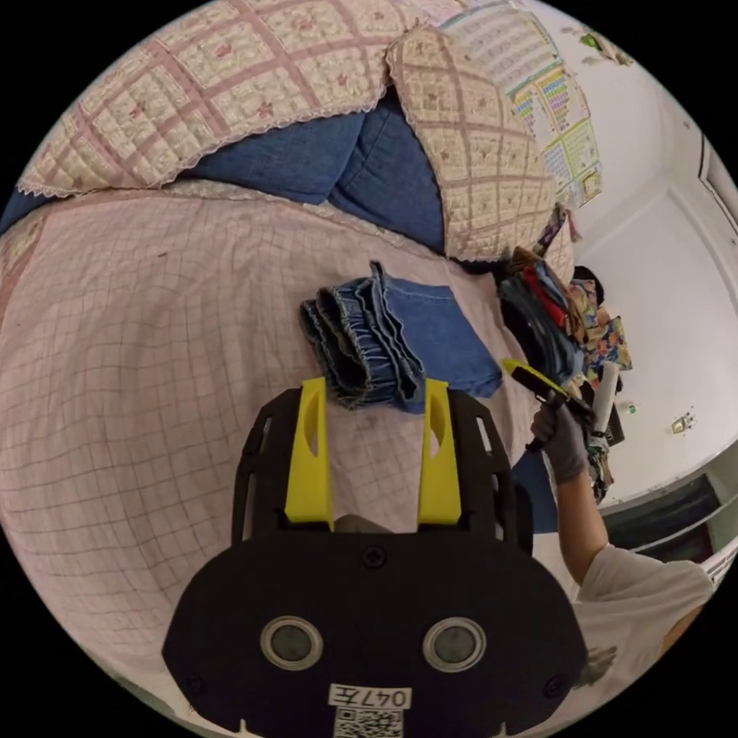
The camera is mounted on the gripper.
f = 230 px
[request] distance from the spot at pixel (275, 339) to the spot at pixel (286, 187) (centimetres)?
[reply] Approximately 39.2 cm
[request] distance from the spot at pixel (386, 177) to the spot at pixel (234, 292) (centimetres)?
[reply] Approximately 49.8 cm
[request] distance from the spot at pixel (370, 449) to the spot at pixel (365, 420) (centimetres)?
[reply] Approximately 3.7 cm
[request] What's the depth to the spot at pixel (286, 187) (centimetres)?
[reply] Approximately 39.6 cm
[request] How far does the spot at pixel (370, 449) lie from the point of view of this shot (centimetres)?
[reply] Approximately 27.2 cm
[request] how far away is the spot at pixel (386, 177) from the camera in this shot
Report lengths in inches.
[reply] Approximately 18.6 in
